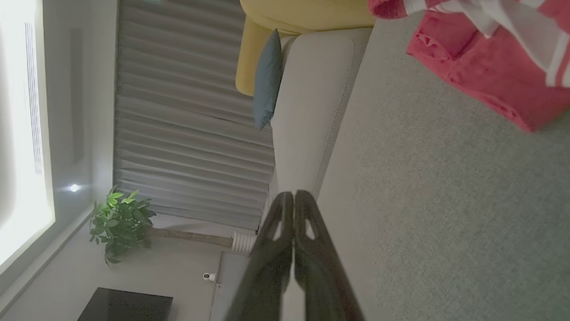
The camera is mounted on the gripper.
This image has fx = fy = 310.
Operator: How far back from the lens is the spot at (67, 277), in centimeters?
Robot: Maybe 296.7 cm.
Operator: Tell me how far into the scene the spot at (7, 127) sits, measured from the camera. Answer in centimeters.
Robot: Approximately 248.2 cm.
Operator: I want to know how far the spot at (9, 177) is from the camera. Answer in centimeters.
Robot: About 258.6 cm from the camera.
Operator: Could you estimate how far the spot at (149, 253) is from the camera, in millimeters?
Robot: About 3506 mm from the camera.
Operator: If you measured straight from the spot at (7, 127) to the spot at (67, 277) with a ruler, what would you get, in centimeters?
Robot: The distance is about 151.8 cm.
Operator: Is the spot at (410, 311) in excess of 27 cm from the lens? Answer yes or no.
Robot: no
